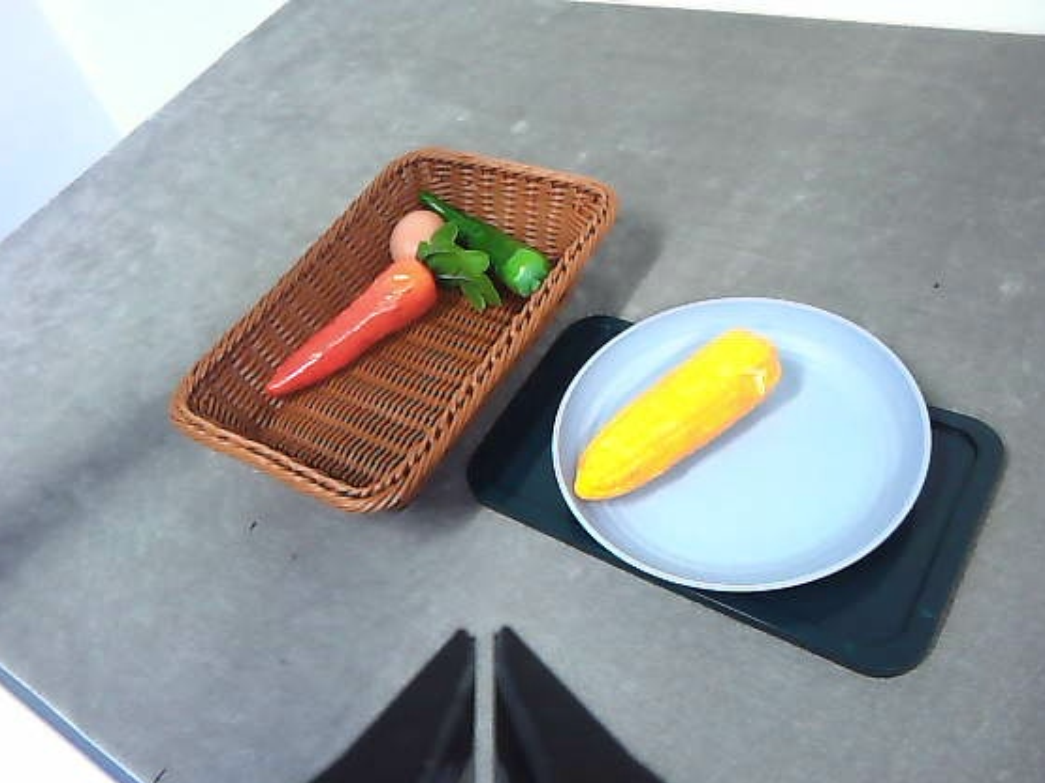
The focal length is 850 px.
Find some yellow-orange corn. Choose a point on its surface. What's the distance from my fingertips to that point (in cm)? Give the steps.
Where the fingertips would meet: pixel (486, 653), depth ≈ 12.3 cm
Yellow-orange corn: pixel (678, 415), depth ≈ 46.1 cm
Ahead = object depth - fingertip depth = 46.1 - 12.3 = 33.8 cm
Right of the fingertips ≈ 10.7 cm
Down from the fingertips ≈ -4.8 cm
Straight-line distance = √(ahead² + right² + down²) = √(33.8² + 10.7² + (-4.8)²) = 35.8 cm
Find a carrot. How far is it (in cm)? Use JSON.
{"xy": [358, 322], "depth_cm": 57.0}
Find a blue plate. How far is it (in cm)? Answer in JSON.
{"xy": [823, 492], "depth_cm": 45.4}
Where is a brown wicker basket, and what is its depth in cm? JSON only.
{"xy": [315, 433], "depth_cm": 56.5}
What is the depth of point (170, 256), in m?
0.747
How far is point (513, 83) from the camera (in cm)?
78.2
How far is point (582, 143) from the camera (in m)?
0.701
